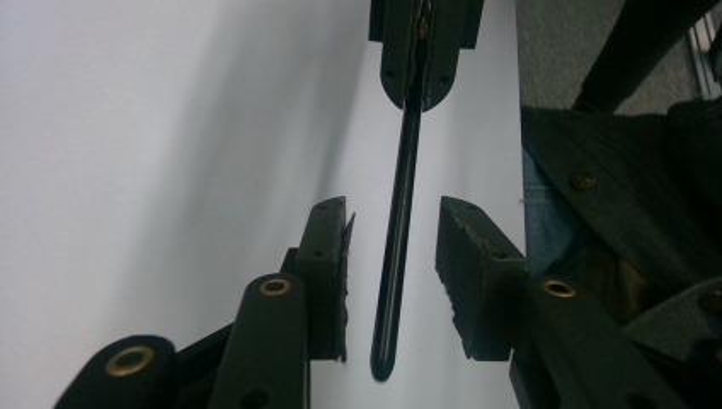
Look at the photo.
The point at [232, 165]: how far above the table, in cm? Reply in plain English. Its height is 0.0 centimeters.
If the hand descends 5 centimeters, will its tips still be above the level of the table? yes
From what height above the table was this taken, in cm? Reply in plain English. It's 19.3 centimeters up.
